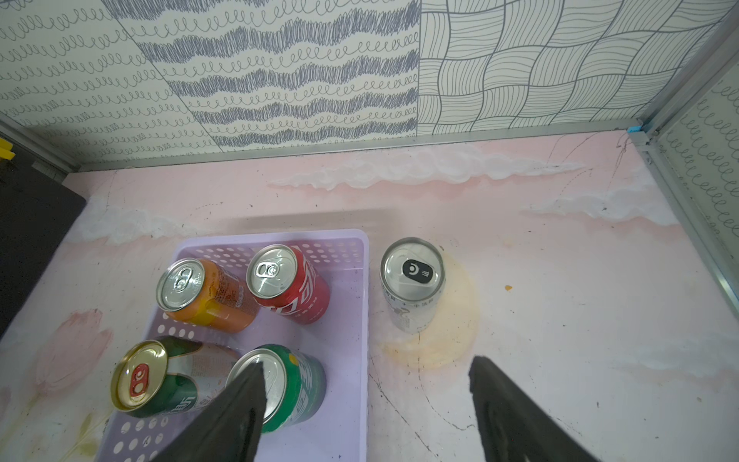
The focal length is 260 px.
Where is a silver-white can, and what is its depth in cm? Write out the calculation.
Position in the image: (412, 265)
Endpoints: (383, 291), (445, 277)
Apparent size = √((445 - 383)² + (291 - 277)²) = 64 px
Physical size ≈ 5.1 cm
Depth = focal length · physical size / apparent size = 260 · 5.1 / 64 = 20.7 cm
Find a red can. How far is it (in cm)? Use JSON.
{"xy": [286, 284], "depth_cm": 25.8}
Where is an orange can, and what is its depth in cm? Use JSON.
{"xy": [204, 295], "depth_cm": 27.1}
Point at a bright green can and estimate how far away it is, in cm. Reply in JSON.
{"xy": [170, 374], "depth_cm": 23.8}
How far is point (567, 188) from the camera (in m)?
0.39
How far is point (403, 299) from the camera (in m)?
0.21
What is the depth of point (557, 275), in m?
0.33
